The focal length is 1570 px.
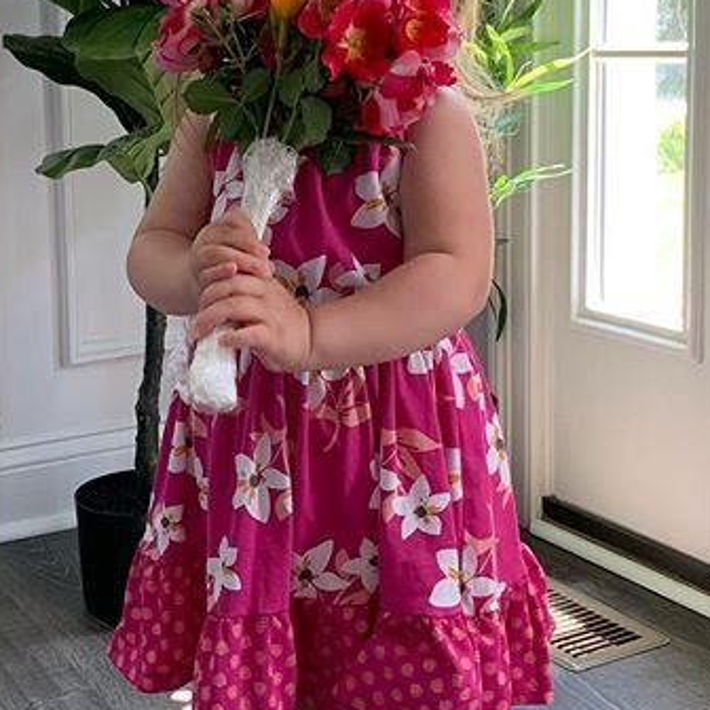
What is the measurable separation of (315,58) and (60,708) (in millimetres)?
1029

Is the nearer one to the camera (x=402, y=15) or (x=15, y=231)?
(x=402, y=15)

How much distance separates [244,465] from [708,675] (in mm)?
946

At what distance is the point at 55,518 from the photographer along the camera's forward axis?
2.50 metres

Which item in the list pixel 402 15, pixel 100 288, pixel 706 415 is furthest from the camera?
pixel 100 288

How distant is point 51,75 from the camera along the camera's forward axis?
1990mm

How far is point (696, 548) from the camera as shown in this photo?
2134mm

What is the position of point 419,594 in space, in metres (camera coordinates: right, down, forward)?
(0.05, 0.18, 1.15)

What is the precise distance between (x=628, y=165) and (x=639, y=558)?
0.55m

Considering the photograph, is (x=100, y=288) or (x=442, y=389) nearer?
(x=442, y=389)

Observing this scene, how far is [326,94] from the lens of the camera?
1.11m

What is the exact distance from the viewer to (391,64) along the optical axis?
1.07 metres

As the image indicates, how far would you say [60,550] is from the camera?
2.41 metres

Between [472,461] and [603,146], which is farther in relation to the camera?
[603,146]

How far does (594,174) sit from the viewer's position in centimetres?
224

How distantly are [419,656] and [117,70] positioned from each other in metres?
0.96

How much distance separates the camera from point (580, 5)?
221 cm

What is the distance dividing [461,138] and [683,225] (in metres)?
0.99

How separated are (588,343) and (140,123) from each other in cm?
72

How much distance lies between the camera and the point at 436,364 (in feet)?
3.90

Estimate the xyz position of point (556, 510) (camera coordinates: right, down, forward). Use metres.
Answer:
(0.30, 0.23, 2.38)

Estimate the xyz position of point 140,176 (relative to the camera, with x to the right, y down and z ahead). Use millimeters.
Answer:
(-264, -219, 1937)

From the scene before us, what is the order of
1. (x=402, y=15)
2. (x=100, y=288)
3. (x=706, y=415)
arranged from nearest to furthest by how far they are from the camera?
1. (x=402, y=15)
2. (x=706, y=415)
3. (x=100, y=288)
